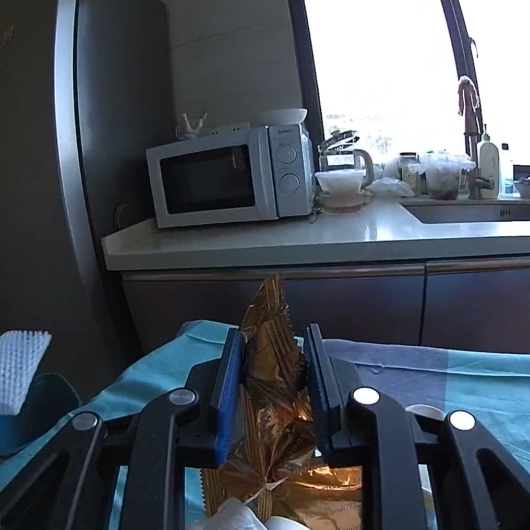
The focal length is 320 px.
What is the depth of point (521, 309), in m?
0.556
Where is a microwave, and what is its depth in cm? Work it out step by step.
Position in the image: (240, 174)
Edge pixels: (227, 130), (234, 221)
Size in pixels = √((234 - 227)² + (221 - 130)²) = 91 px
Actual size ≈ 23.8 cm
Depth = focal length × actual size / size in pixels = 320 × 23.8 / 91 = 83.7 cm
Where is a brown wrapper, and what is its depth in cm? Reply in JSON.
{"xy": [272, 473], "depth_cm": 9.7}
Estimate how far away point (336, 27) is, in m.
1.006
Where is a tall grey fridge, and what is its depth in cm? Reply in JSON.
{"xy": [55, 92], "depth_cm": 53.2}
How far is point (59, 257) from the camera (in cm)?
64.8
